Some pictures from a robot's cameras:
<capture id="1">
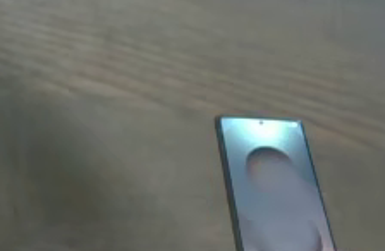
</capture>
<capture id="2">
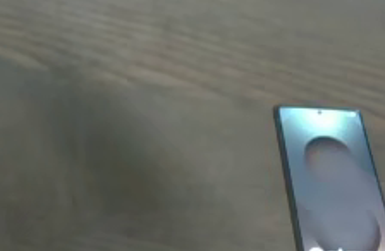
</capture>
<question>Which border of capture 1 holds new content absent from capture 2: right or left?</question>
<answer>Right.</answer>
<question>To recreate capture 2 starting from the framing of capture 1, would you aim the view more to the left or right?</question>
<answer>Left.</answer>
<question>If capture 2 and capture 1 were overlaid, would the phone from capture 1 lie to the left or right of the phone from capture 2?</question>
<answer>Left.</answer>
